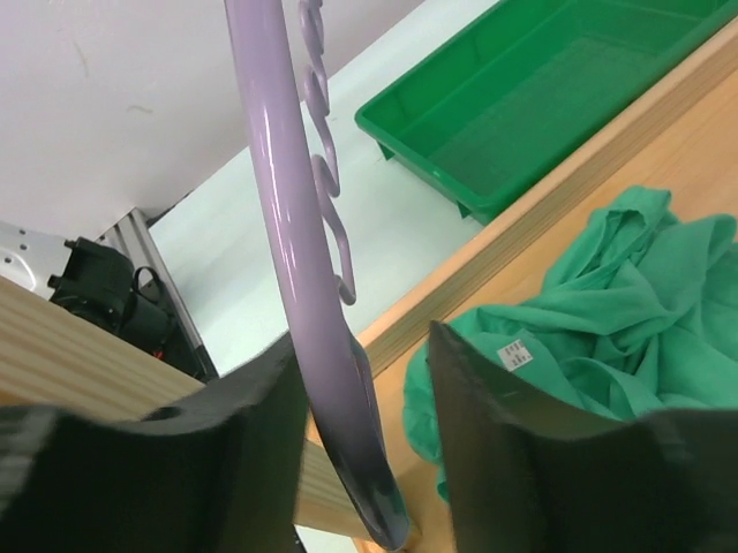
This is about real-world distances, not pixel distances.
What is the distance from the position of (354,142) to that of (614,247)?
39.0cm

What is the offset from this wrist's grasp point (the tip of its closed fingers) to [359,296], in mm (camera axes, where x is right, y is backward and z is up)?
(-14, -327, -2)

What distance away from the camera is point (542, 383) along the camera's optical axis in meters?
0.278

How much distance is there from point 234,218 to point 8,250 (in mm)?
282

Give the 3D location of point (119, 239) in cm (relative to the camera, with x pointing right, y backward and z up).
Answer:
(-41.8, -73.4, 6.6)

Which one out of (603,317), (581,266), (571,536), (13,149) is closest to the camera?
(571,536)

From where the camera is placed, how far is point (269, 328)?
1.645 ft

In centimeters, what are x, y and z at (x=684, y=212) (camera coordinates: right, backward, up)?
(26.5, -38.1, 5.7)

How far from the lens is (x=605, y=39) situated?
0.545 metres

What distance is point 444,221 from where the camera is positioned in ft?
1.587

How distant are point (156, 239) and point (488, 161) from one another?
0.507 meters

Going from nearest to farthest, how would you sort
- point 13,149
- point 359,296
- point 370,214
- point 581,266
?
point 581,266
point 359,296
point 370,214
point 13,149

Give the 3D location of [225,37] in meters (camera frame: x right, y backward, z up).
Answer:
(-0.234, -0.702, 0.380)

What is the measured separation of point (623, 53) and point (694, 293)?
37.5cm

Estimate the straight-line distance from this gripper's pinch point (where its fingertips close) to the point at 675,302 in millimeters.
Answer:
229

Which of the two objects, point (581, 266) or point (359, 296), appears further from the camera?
point (359, 296)

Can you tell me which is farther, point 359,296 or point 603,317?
point 359,296

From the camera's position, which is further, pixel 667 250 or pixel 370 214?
pixel 370 214

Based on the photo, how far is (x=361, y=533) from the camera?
0.830 feet

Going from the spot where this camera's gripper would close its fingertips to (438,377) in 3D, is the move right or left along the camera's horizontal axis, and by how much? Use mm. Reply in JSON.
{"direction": "right", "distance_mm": 21}

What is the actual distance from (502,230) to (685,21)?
360 mm

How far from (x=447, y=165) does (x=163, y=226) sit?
45.8 cm

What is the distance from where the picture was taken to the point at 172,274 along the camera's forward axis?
2.058 ft

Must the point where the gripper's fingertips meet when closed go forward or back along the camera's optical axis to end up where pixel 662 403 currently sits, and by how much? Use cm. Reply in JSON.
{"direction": "forward", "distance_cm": 11.1}

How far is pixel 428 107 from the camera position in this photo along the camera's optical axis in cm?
58.9

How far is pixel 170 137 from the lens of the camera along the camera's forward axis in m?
0.739

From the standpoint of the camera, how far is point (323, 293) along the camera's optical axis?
0.094 metres
